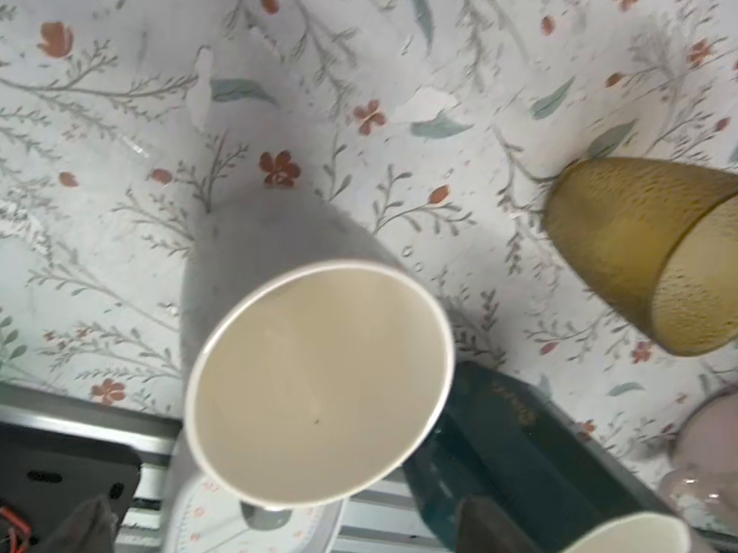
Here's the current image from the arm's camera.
The estimated depth of point (220, 511) from the camera is 10.0 in.
Between point (96, 286) and point (563, 123), the distance is 9.1 in.
Between point (584, 308) and point (13, 379), the one that comes first in depth is point (13, 379).
Of point (268, 150) and point (563, 123), the one nearer the lens is point (268, 150).
The estimated depth of point (461, 192) from the camera is 10.0 in.
The camera sees point (96, 286) at a depth of 8.2 in.
The Euclidean distance from point (268, 150) to point (584, 308) measures 8.3 in.
